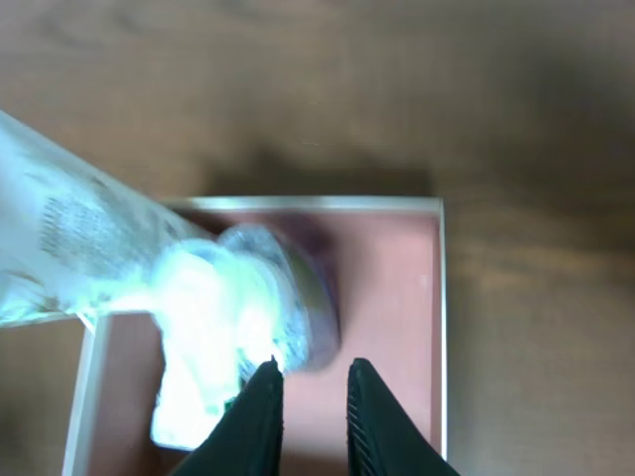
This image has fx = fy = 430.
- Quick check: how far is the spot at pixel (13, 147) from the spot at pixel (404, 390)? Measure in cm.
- Somewhere around 24.5 centimeters.
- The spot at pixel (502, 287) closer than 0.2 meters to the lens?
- no
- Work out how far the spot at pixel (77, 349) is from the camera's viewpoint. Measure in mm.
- It's 337 millimeters away.
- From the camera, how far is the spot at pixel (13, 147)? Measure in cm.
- It's about 14.4 centimeters away.
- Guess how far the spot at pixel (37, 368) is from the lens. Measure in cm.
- Maybe 34.2 centimeters.
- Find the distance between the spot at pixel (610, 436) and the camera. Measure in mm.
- The spot at pixel (610, 436) sits about 250 millimeters away.
